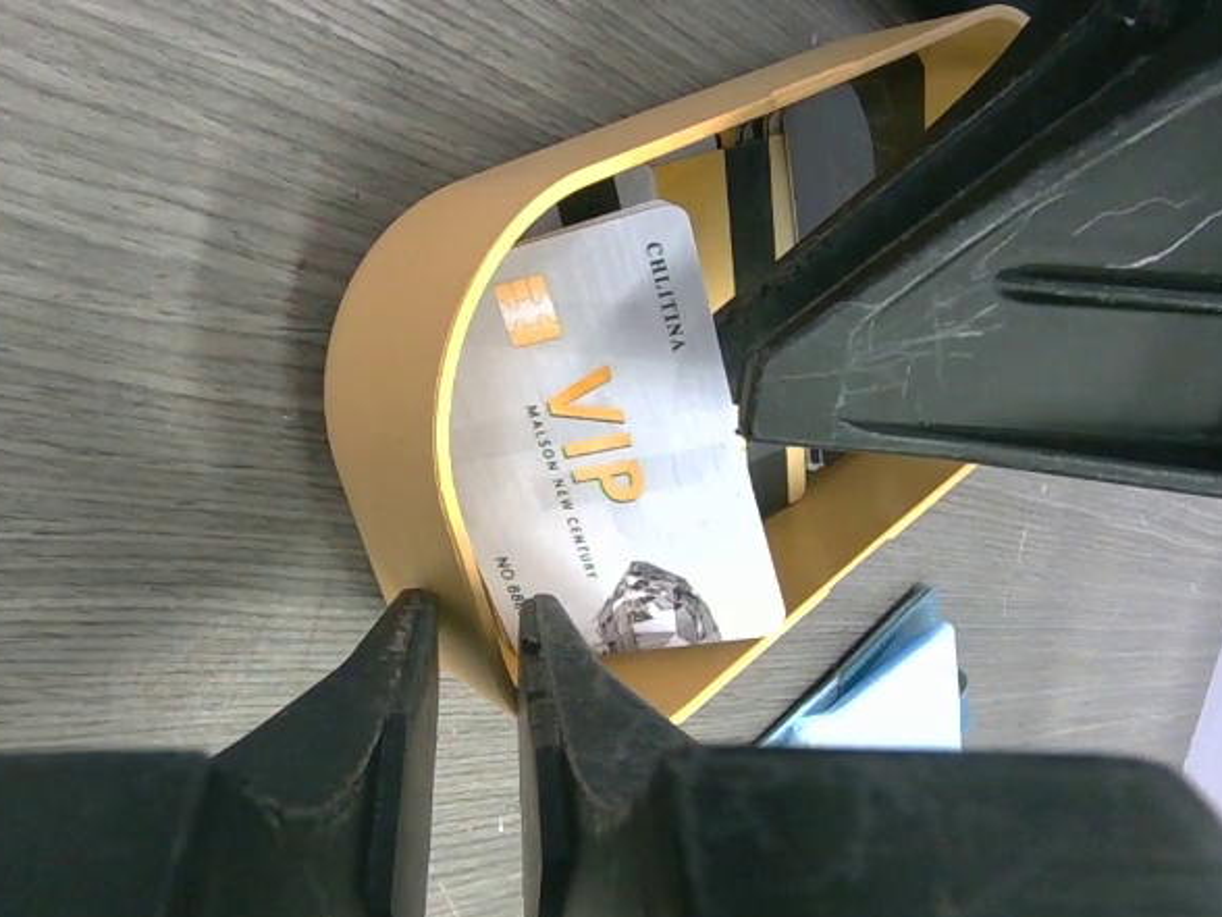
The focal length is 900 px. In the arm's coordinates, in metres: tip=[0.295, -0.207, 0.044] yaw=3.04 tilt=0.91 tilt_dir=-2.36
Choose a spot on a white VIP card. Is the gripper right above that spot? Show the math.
White VIP card: pixel (605, 493)
Going straight down, the gripper lands at: (374, 572)
Gap right in the picture ≈ 0.024 m
Gap up in the picture ≈ 0.018 m
Picture right, in the arm's axes = (cos(yaw), sin(yaw)) = (cos(3.04), sin(3.04)) = (-0.995, 0.101)
Picture up, in the arm's axes = (-sin(yaw), cos(yaw)) = (-0.101, -0.995)
Move = gap right · picture right + gap up · picture up = 0.024 · (-0.995, 0.101) + 0.018 · (-0.101, -0.995) = (-0.026, -0.015) m
Target = tip + move = (0.295, -0.207) + (-0.026, -0.015) = (0.269, -0.222) m
Length of the move = √((-0.026)² + (-0.015)²) = 0.030 m
Lined up (within 0.02 m)? 0.030 ≥ 0.02, so no
